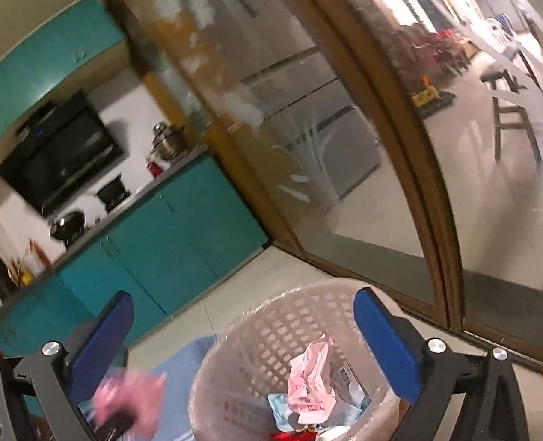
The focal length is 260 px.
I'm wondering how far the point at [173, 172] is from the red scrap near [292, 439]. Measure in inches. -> 57.4in
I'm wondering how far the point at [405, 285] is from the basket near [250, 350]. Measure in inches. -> 20.5in
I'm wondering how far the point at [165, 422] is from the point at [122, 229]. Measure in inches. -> 52.1in
